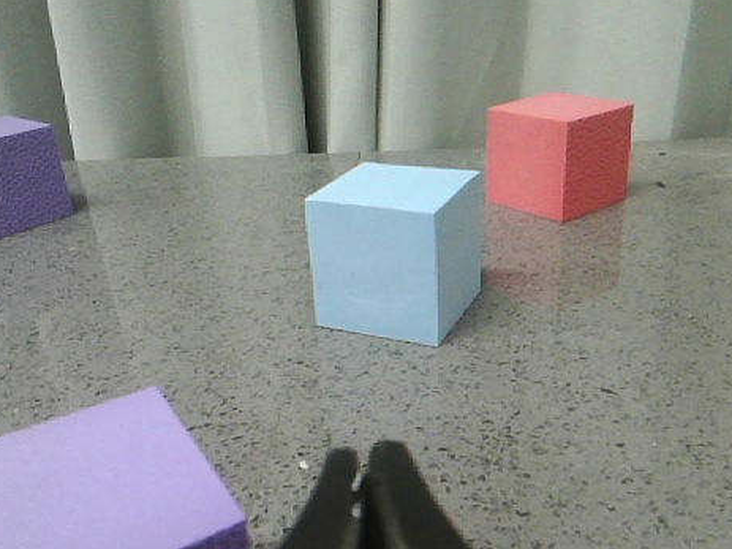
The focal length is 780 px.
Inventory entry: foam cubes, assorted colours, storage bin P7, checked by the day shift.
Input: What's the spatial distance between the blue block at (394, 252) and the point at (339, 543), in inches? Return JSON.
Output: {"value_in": 9.5}
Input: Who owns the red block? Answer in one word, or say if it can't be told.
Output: Unknown
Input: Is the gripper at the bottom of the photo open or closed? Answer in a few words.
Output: Closed or nearly closed
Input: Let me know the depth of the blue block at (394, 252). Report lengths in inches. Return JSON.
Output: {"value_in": 12.8}
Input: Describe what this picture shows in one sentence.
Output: A light blue block, a red block and two purple blocks sit on a shiny speckled grey surface in front of a pale curtain, with dark gripper fingertips at the bottom edge.
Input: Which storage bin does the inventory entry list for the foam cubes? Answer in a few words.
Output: Bin P7
